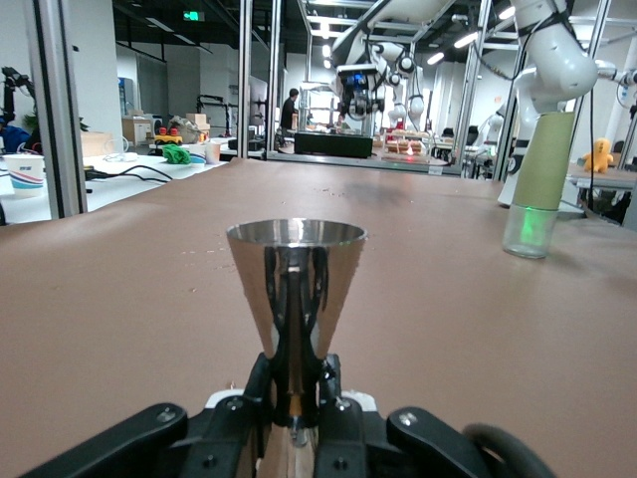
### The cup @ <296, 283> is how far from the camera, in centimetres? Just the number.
10.8

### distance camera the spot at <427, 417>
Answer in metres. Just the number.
0.112

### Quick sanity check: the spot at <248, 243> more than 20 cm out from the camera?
No.

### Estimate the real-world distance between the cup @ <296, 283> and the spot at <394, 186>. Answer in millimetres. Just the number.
1261

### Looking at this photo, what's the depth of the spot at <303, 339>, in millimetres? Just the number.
117

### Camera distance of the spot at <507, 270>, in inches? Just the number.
22.9

